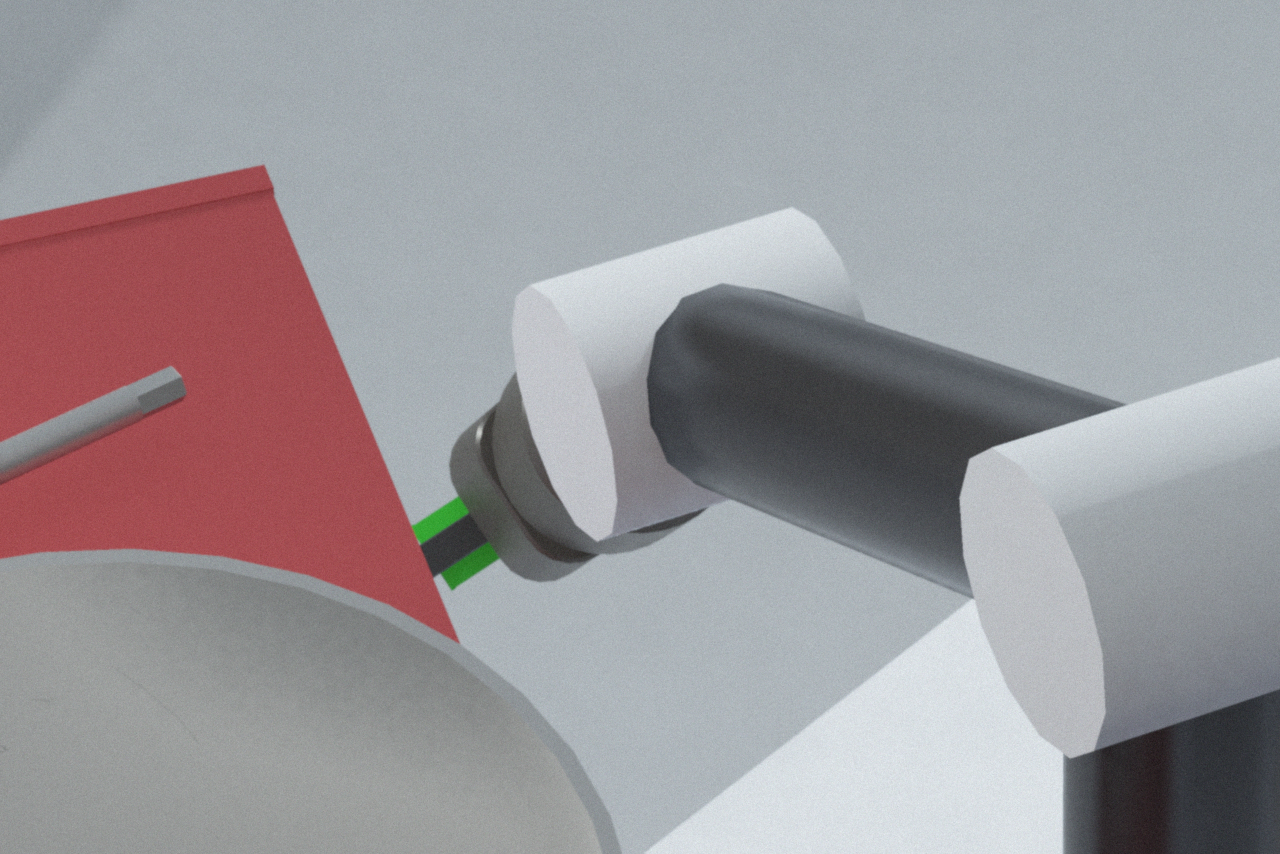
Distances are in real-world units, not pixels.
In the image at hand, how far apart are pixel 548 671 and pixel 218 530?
1882mm

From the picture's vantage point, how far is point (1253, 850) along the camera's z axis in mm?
1267

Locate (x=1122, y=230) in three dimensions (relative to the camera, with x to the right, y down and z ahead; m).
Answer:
(0.271, -0.110, 3.184)

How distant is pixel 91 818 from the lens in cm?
95.9

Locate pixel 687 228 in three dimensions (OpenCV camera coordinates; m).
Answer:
(0.027, -0.111, 3.186)

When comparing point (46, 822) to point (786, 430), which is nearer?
point (46, 822)

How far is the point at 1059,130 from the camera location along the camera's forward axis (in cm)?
324.6

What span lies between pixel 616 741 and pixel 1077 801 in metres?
1.634

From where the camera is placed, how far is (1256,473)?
121.5cm

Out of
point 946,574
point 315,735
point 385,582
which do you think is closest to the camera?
point 315,735

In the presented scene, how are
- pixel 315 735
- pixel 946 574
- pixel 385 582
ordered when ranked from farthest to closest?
1. pixel 946 574
2. pixel 385 582
3. pixel 315 735

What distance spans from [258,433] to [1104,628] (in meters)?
0.214

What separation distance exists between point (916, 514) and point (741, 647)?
1640mm

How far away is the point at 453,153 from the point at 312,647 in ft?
7.605

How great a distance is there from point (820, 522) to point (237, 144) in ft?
6.190

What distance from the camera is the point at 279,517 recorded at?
106.2cm

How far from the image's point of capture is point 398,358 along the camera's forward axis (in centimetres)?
311.0

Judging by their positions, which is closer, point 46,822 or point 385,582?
point 46,822

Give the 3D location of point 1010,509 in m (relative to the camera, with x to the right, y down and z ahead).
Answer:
(0.080, 0.018, 1.227)

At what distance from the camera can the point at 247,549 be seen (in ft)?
3.464

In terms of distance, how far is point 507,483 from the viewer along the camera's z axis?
5.265ft

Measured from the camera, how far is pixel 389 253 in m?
3.172
